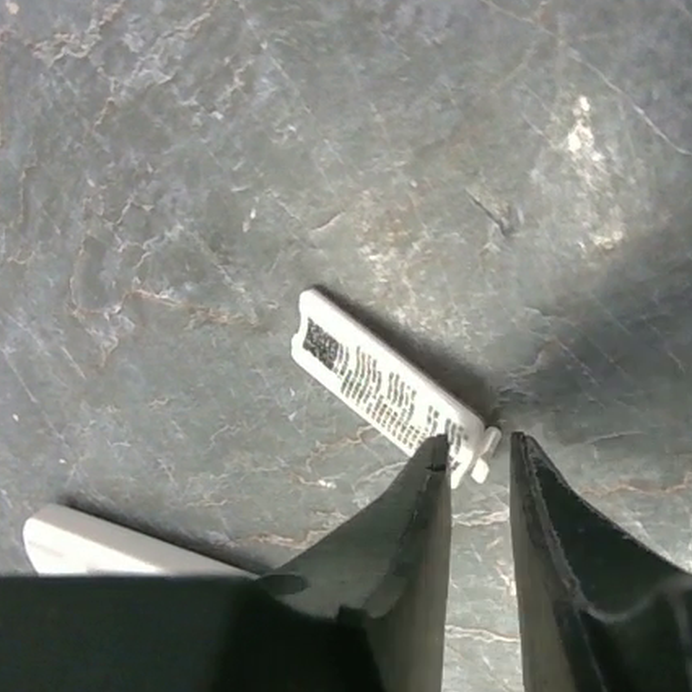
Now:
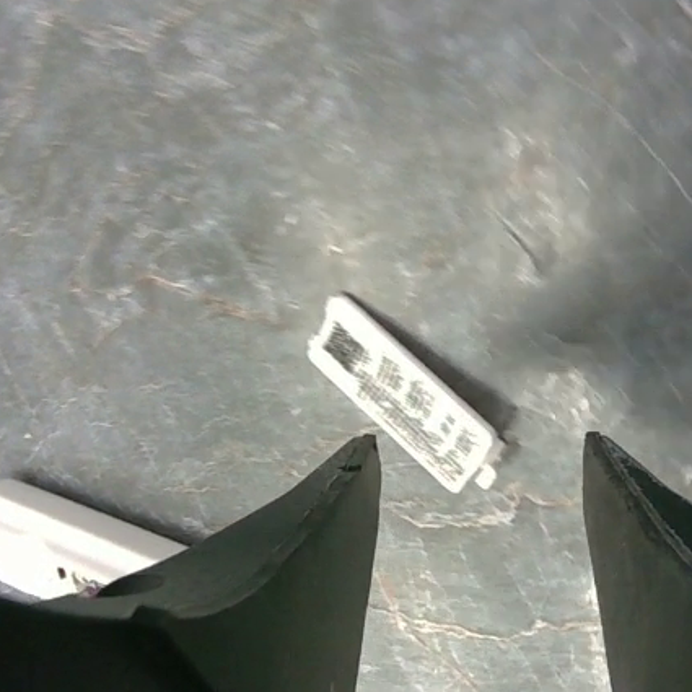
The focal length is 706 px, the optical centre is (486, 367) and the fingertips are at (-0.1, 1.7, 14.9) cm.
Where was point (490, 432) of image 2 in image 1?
[477, 422]
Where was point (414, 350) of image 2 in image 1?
[392, 341]
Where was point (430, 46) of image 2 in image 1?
out of view
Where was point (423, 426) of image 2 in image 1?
[410, 421]
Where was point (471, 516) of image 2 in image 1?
[479, 514]
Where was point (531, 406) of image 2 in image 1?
[520, 389]
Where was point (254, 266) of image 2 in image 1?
[227, 268]
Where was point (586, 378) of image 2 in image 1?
[575, 353]
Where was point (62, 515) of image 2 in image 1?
[99, 536]
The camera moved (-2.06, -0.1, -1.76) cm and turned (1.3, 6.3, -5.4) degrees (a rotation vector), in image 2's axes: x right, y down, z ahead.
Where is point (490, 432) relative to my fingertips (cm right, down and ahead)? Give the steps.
Same point in image 1: (477, 422)
Lens distortion: small
With the camera's turn undone = (477, 422) rotated by (-1.3, -6.3, 5.4) degrees = (393, 434)
Parallax in x = 393 - 490 = -97 px
Pixels from centre = 393 - 486 = -93 px
Depth = (focal length × move right - pixels from centre × move ahead) / parallax = (706 × (-2.06) - (-93) × (-1.76)) / (-97) = (-1454.36 - 163.68) / (-97) = -1618.04 / (-97) = 16.7 cm
Right of the camera = (x - centre x) × depth / focal length = (490 - 486) × 16.7 / 706 = 0.1 cm
Down from the camera = (y - centre y) × depth / focal length = (432 - 367) × 16.7 / 706 = 1.5 cm
Offset = (right, down, depth) - fingertips = (0.1, 1.5, 16.7) - (-0.1, 1.7, 14.9) = (0.2, -0.2, 1.8) cm
Between the fingers? maybe
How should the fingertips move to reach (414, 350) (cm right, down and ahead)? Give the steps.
Same point in image 1: (392, 341)
Lens distortion: small
With the camera's turn undone = (392, 341) rotated by (-1.3, -6.3, 5.4) degrees = (314, 344)
Parallax in x = 314 - 414 = -100 px
Pixels from centre = 314 - 486 = -172 px
Depth = (focal length × move right - pixels from centre × move ahead) / parallax = (706 × (-2.06) - (-172) × (-1.76)) / (-100) = (-1454.36 - 302.72) / (-100) = -1757.08 / (-100) = 17.6 cm
Right of the camera = (x - centre x) × depth / focal length = (414 - 486) × 17.6 / 706 = -1.8 cm
Down from the camera = (y - centre y) × depth / focal length = (350 - 367) × 17.6 / 706 = -0.4 cm
Offset = (right, down, depth) - fingertips = (-1.8, -0.4, 17.6) - (-0.1, 1.7, 14.9) = (-1.7, -2.1, 2.7) cm
Between the fingers? no
